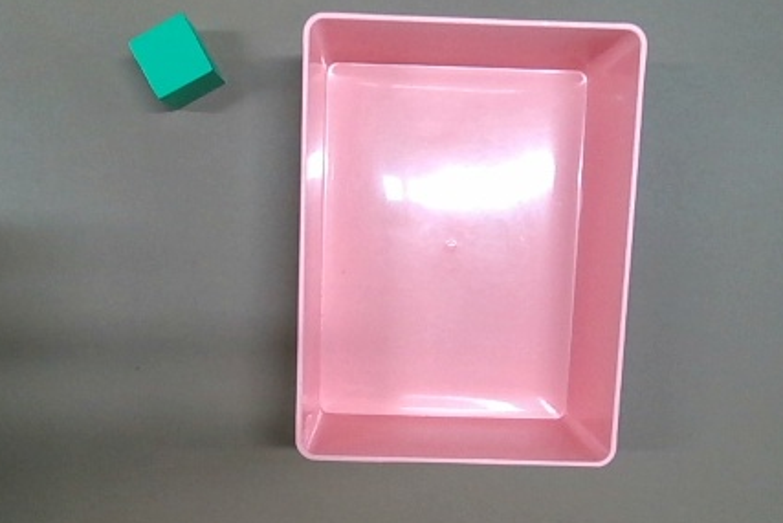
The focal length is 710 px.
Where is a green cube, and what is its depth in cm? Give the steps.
Location: (175, 61)
Edges: (156, 28), (195, 98)
Span in pixels = sqrt((195 - 156)^2 + (98 - 28)^2) = 80 px
True span ≈ 5.8 cm
Distance from the camera = focal length * true span / span in pixels = 710 * 5.8 / 80 = 51.5 cm
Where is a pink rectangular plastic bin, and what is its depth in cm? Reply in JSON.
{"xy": [472, 144], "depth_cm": 59.9}
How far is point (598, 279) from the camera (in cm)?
57.1
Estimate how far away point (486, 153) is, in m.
0.600
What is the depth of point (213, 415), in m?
0.630
